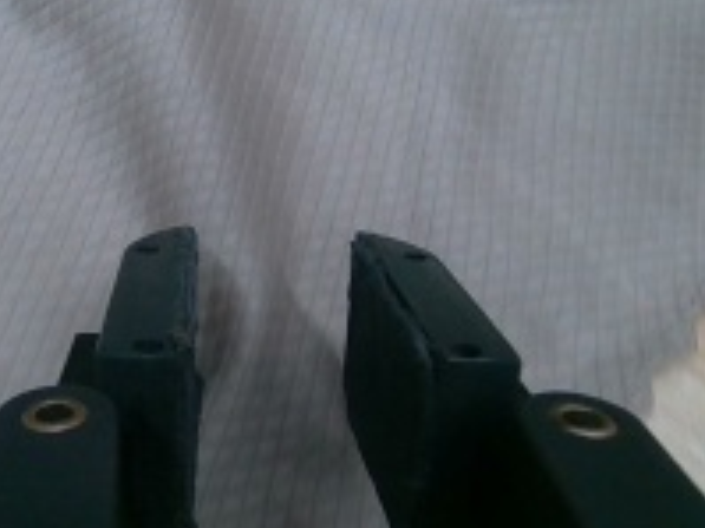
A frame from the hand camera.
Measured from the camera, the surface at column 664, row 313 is 12.9 cm away.
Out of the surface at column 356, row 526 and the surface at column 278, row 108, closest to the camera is the surface at column 356, row 526.
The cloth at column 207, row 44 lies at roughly 13.2 cm from the camera.
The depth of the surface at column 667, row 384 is 12.4 cm.
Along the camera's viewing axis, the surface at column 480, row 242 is 12.8 cm out.
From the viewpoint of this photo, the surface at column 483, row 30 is 14.8 cm away.
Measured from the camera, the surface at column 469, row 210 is 13.0 cm away.
